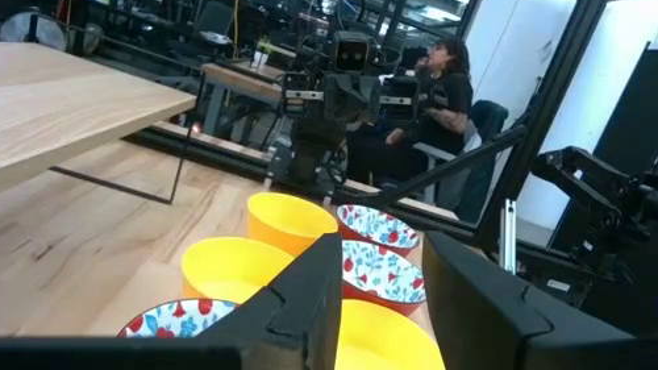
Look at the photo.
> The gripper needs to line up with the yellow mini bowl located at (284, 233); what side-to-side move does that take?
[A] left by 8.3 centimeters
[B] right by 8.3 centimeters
A
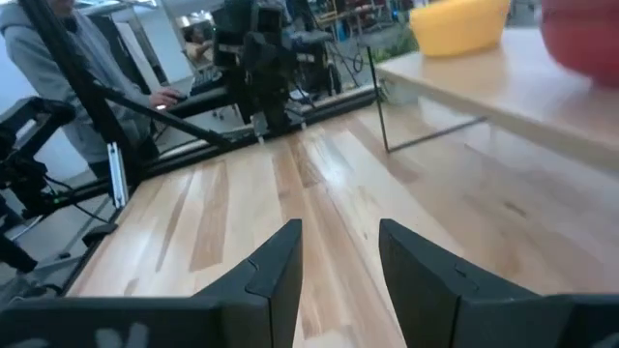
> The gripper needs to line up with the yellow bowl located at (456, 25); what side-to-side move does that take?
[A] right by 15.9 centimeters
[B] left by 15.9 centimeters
A
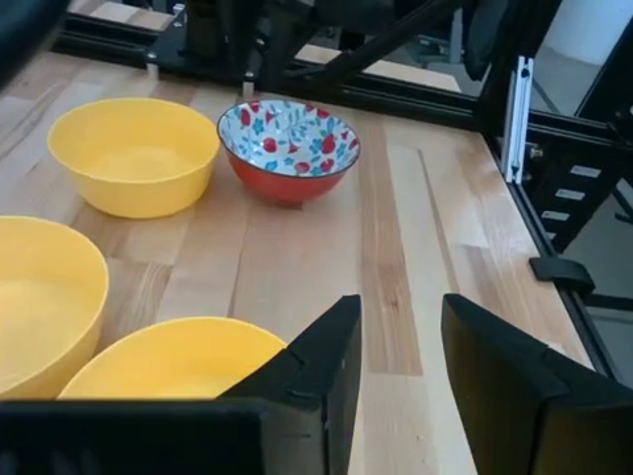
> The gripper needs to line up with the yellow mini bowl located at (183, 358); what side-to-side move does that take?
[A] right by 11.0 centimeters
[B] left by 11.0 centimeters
B
